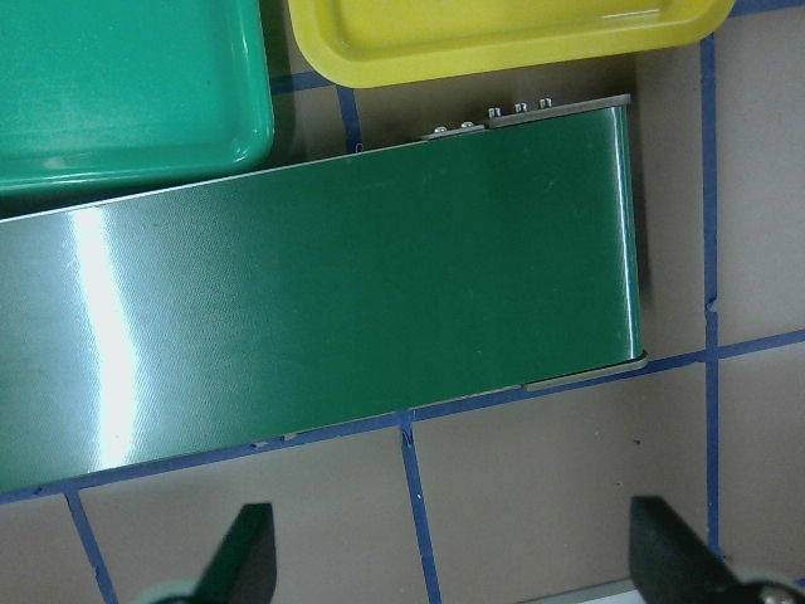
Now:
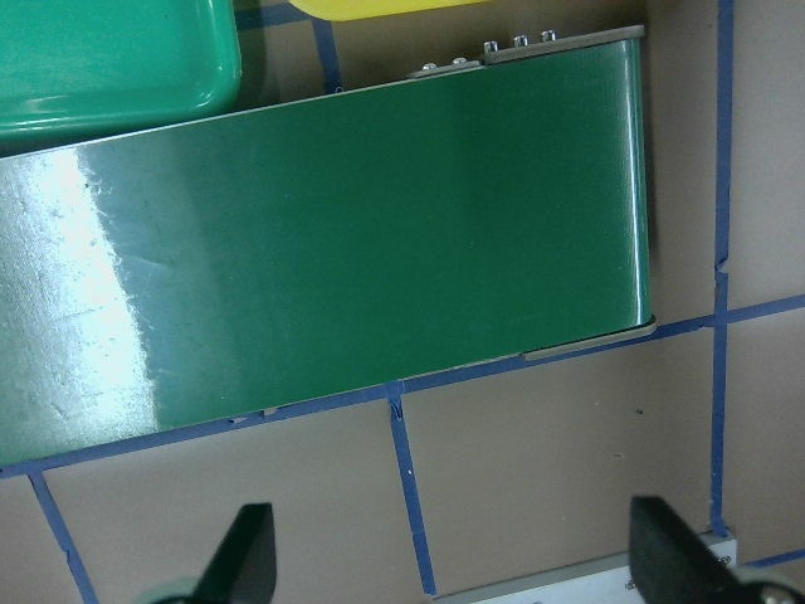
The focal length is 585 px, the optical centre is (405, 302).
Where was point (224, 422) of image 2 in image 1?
[247, 446]
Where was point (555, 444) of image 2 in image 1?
[557, 472]
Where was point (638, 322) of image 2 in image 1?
[631, 356]
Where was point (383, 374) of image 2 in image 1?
[396, 402]
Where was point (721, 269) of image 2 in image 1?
[711, 308]
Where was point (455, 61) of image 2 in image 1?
[463, 124]
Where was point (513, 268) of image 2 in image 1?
[515, 307]
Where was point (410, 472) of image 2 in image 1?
[420, 497]
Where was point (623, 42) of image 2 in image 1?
[611, 108]
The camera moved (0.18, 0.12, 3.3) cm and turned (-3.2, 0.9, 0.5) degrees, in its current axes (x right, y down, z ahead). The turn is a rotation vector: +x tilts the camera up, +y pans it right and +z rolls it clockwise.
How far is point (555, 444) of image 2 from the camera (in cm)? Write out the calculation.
Same point in image 1: (557, 472)
Lens distortion: small
Corrected for the turn = (557, 472) rotated by (3.2, -0.9, -0.5) degrees = (546, 435)
Disparity in x = 546 − 555 = -9 px, too small to triangulate
Estimated depth ≈ 43.0 cm
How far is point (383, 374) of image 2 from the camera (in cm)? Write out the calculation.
Same point in image 1: (396, 402)
Lens distortion: small
Corrected for the turn = (396, 402) rotated by (3.2, -0.9, -0.5) degrees = (388, 369)
Disparity in x = 388 − 383 = 5 px, too small to triangulate
Estimated depth ≈ 31.6 cm
